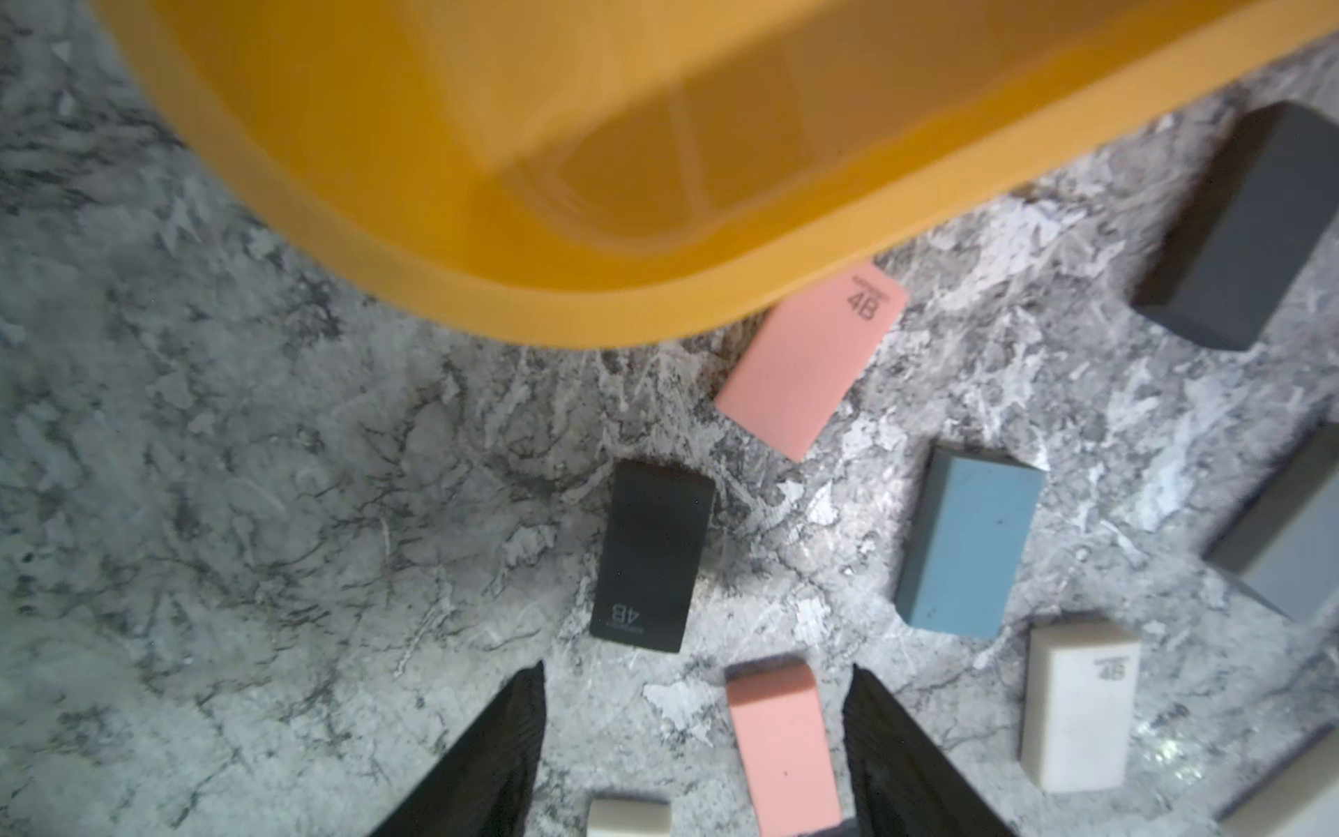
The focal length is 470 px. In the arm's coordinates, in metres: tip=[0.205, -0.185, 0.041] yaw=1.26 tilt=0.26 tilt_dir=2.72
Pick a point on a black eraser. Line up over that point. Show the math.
Black eraser: pixel (653, 555)
Going straight down, the gripper lands at: (681, 614)
Error right in the picture ≈ -0.008 m
Error up in the picture ≈ 0.015 m
Picture right, in the arm's axes = (cos(yaw), sin(yaw)) = (cos(1.26), sin(1.26)) = (0.306, 0.952)
Picture up, in the arm's axes = (-sin(yaw), cos(yaw)) = (-0.952, 0.306)
Move = error right * picture right + error up * picture up = -0.008 * (0.306, 0.952) + 0.015 * (-0.952, 0.306) = (-0.017, -0.003) m
Goal = tip + move = (0.205, -0.185) + (-0.017, -0.003) = (0.188, -0.188) m
Distance to move = sqrt((-0.017)^2 + (-0.003)^2) = 0.017 m
Lined up to begin with (within 0.02 m)? 0.017 < 0.02, so yes
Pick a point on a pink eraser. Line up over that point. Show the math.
Pink eraser: pixel (783, 748)
Going straight down, the gripper lands at: (681, 614)
Error right in the picture ≈ 0.027 m
Error up in the picture ≈ -0.039 m
Picture right, in the arm's axes = (cos(yaw), sin(yaw)) = (cos(1.26), sin(1.26)) = (0.306, 0.952)
Picture up, in the arm's axes = (-sin(yaw), cos(yaw)) = (-0.952, 0.306)
Move = error right * picture right + error up * picture up = 0.027 * (0.306, 0.952) + (-0.039) * (-0.952, 0.306) = (0.045, 0.014) m
Goal = tip + move = (0.205, -0.185) + (0.045, 0.014) = (0.250, -0.171) m
Distance to move = sqrt(0.045^2 + 0.014^2) = 0.047 m
Lined up to begin with (within 0.02 m)? 0.047 >= 0.02, so no
